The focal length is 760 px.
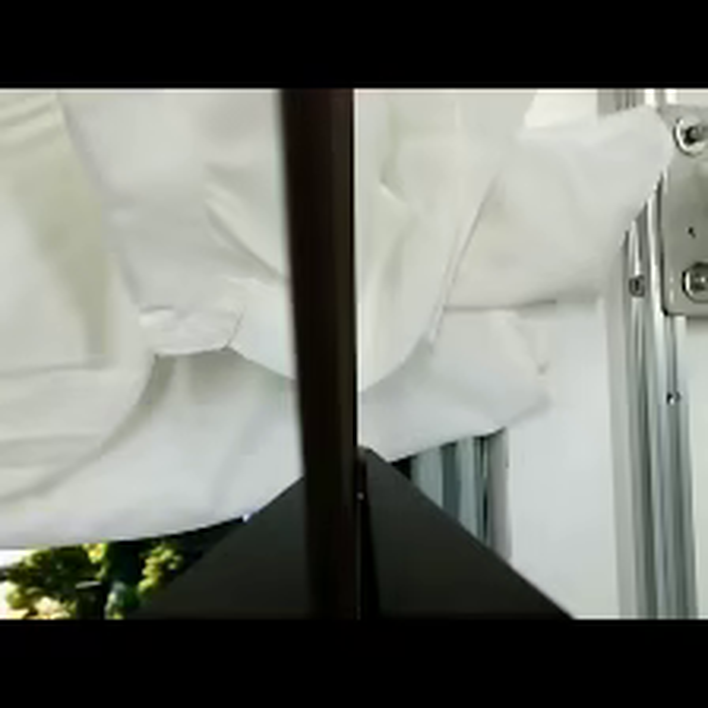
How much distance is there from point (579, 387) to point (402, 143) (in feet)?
0.468

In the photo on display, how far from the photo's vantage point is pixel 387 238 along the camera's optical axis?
1.012 ft

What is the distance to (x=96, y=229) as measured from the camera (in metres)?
0.273

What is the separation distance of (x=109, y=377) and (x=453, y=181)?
0.511 feet

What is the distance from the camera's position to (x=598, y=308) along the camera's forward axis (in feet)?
1.182

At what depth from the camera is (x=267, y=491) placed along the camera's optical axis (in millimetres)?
300

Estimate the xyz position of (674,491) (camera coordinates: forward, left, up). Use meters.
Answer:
(0.369, -0.167, -0.061)

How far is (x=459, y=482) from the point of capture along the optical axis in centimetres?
34.3

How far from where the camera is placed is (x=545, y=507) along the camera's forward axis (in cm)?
35.2

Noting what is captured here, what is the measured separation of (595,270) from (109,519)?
0.759ft

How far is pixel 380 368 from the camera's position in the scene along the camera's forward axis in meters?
0.305

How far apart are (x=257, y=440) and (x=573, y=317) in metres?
0.162

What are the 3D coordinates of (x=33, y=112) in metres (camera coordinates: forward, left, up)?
(0.265, 0.104, 0.089)

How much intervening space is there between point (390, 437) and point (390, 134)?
12.4 centimetres

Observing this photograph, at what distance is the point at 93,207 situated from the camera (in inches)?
10.73

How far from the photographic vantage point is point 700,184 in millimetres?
371

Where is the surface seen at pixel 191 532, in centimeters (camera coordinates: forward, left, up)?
(29.5, 5.4, -6.5)

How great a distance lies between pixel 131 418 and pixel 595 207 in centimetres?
21.7
